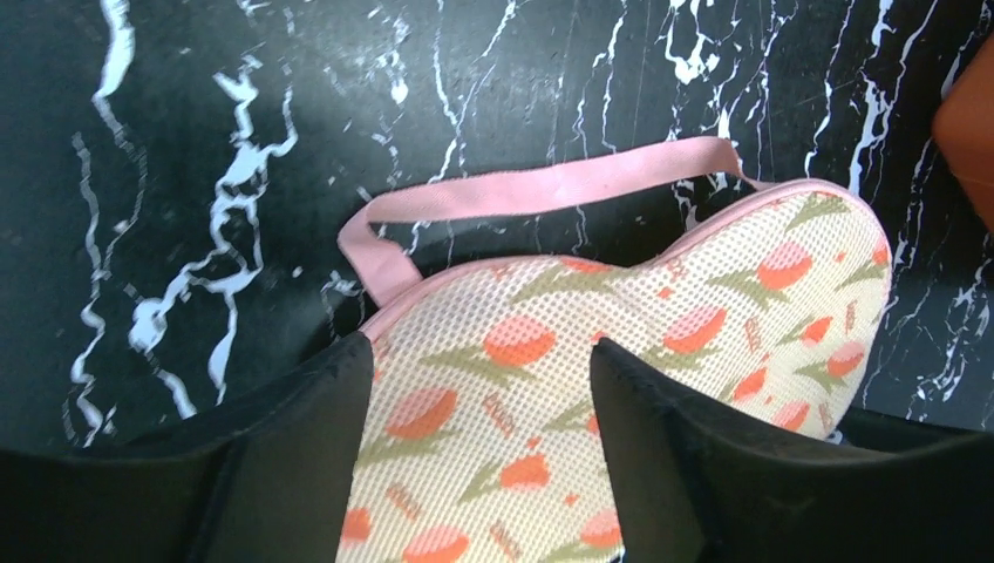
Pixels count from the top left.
- How much further along its pointing direction must the tool tip go to reach the level of the pink strap seen at <529, 192>?
[A] 15 mm
[B] 95 mm
[C] 51 mm
[D] 27 mm
- B
- is the pink strap seen at <529, 192> more right than the gripper fingers
[A] No
[B] Yes
- B
- How far ahead of the fingertips, along the gripper's axis, is the bag seen at <750, 311>?
[A] 138 mm
[B] 49 mm
[C] 82 mm
- B
- Would a move to the left bring the gripper in line with the bag seen at <750, 311>?
[A] Yes
[B] No
- B
